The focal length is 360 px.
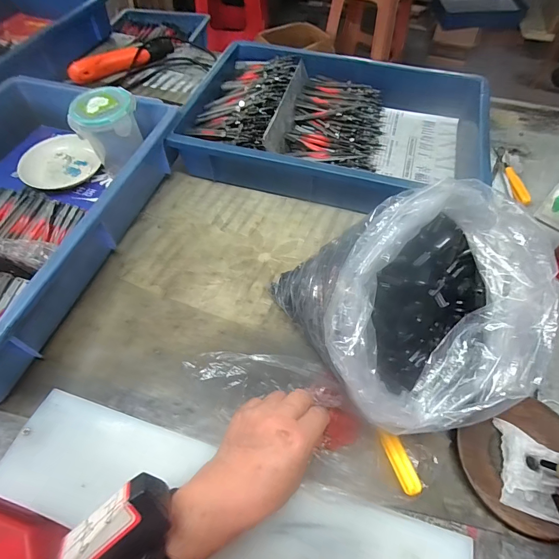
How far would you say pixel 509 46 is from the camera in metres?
1.96

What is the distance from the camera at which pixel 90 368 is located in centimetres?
37.7

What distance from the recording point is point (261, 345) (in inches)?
15.40

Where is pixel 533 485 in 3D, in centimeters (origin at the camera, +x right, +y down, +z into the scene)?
(22.3, 18.1, 31.2)

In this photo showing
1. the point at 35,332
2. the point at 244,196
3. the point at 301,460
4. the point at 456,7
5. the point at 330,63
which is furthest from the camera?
the point at 456,7

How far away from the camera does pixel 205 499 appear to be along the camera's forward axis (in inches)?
9.80

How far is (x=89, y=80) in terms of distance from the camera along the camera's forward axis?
67.3cm

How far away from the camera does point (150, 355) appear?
38.8cm

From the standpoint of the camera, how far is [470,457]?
0.33 meters

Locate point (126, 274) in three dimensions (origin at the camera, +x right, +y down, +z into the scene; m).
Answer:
(-0.191, -0.007, 0.442)

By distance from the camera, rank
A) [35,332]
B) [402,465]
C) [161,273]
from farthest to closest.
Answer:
[161,273] → [35,332] → [402,465]

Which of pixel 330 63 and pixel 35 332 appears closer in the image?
pixel 35 332

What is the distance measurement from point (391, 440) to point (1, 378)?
14.57 inches

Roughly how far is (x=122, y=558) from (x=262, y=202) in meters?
0.42

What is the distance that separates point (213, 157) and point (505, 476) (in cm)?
48.3

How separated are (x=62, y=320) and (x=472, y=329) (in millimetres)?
422

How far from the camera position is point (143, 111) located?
510 mm

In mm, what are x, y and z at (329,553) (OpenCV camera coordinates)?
(40, 219, 283)

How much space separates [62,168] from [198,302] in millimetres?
320

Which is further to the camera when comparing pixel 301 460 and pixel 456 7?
pixel 456 7

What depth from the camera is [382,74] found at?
1.979 feet

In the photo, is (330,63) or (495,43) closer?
(330,63)

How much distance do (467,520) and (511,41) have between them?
2.49m
